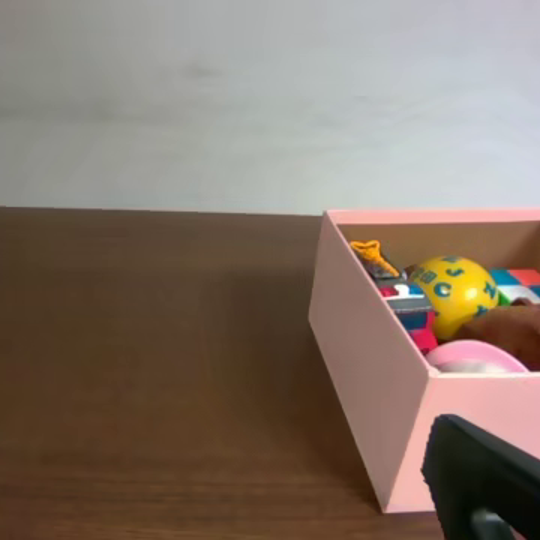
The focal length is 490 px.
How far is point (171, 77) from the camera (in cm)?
55.9
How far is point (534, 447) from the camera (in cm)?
23.1
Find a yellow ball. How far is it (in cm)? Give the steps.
Pixel: (456, 284)
Edge pixels: (441, 257), (470, 320)
Span in the image = √((470 − 441)² + (320 − 257)²) = 69 px
True span ≈ 5.3 cm
Depth = focal length × true span ÷ span in the image = 490 × 5.3 ÷ 69 = 37.6 cm
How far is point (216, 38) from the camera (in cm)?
53.5
